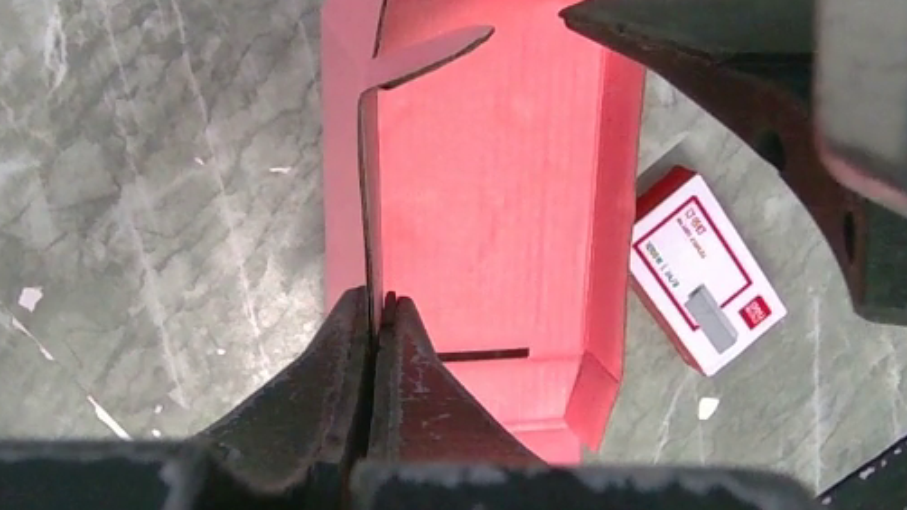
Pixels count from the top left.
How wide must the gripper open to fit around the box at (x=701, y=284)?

3.9 centimetres

